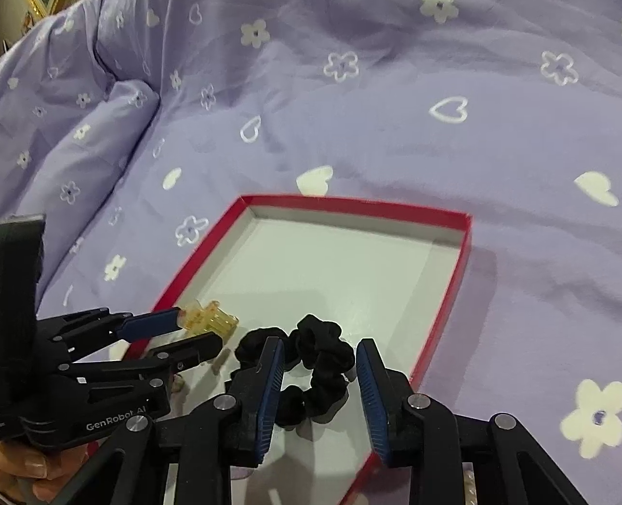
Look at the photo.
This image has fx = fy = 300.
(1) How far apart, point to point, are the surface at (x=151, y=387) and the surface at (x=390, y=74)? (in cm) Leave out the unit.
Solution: 33.8
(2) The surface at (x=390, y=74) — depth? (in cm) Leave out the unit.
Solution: 26.9
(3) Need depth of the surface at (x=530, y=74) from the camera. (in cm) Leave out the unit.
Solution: 19.0
